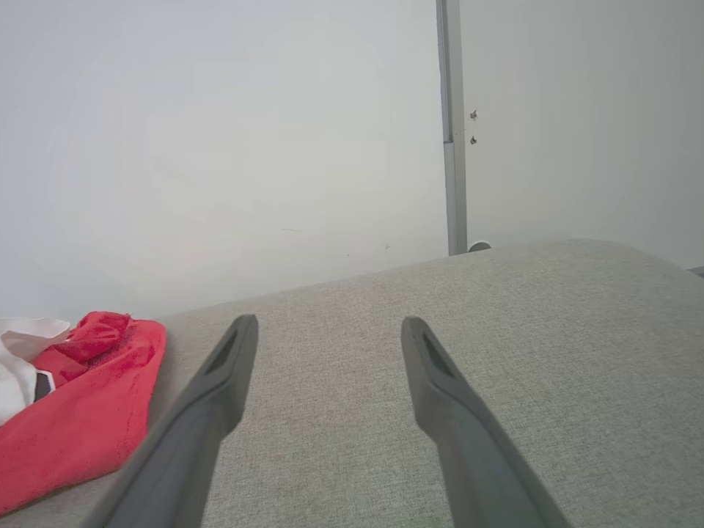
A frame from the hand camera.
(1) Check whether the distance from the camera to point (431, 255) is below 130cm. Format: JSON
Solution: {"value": true}
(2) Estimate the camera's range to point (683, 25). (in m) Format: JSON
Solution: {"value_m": 0.555}
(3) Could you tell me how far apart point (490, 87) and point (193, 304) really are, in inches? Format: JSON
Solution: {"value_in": 21.5}
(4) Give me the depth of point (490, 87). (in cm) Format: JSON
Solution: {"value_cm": 53.4}
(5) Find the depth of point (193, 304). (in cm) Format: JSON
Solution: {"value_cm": 54.4}
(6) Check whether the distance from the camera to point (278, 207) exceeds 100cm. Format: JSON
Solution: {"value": false}
